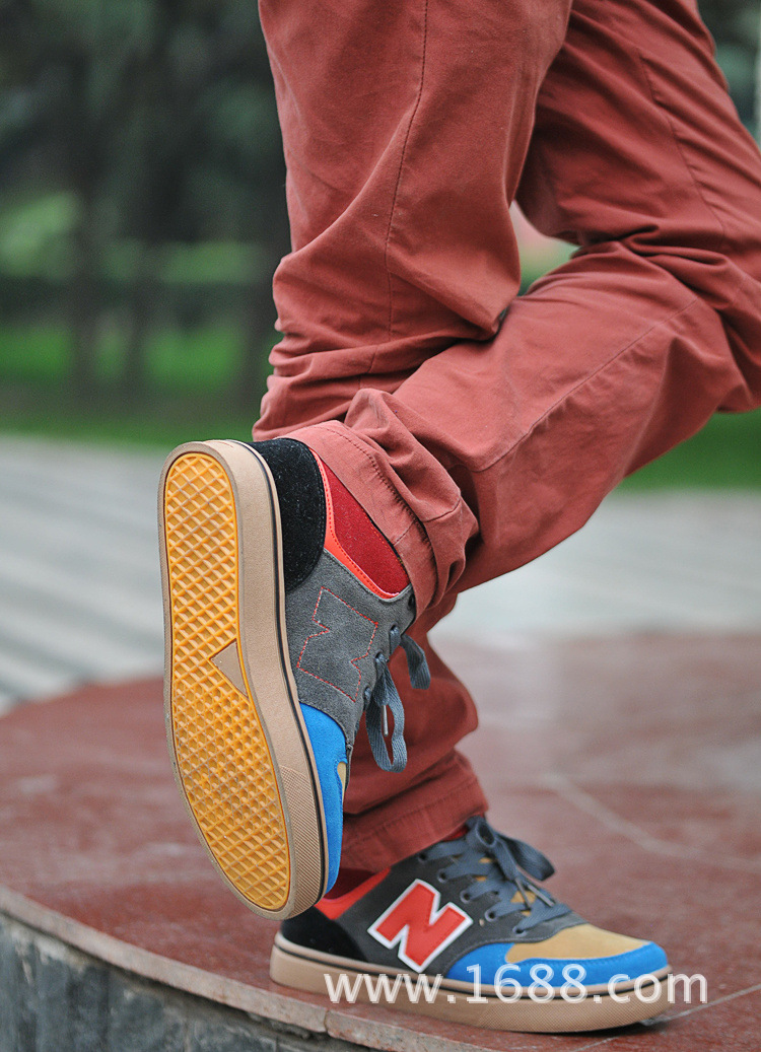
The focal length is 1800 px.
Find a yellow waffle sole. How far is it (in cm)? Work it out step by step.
Pixel: (210, 698)
Endpoints: (182, 454), (258, 909)
Apparent span = sqrt((258 - 182)**2 + (909 - 454)**2) = 461 px
Real span ~ 25.9 cm
Distance = focal length * real span / apparent span = 1800 * 25.9 / 461 = 101.1 cm
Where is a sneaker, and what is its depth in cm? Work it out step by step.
Pixel: (277, 657)
Endpoints: (264, 443), (285, 914)
Apparent span = sqrt((285 - 264)**2 + (914 - 443)**2) = 471 px
Real span ~ 26.6 cm
Distance = focal length * real span / apparent span = 1800 * 26.6 / 471 = 101.7 cm
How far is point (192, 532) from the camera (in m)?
1.006
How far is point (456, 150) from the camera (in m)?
1.091
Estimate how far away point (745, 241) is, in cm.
114.6
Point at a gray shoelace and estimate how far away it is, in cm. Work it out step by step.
Pixel: (393, 701)
Endpoints: (382, 769), (403, 633)
Apparent span = sqrt((403 - 382)**2 + (769 - 633)**2) = 138 px
Real span ~ 8.3 cm
Distance = focal length * real span / apparent span = 1800 * 8.3 / 138 = 108.3 cm
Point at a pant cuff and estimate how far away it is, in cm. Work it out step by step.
Pixel: (375, 501)
Endpoints: (321, 425), (434, 589)
Apparent span = sqrt((434 - 321)**2 + (589 - 425)**2) = 199 px
Real span ~ 11.6 cm
Distance = focal length * real span / apparent span = 1800 * 11.6 / 199 = 104.9 cm
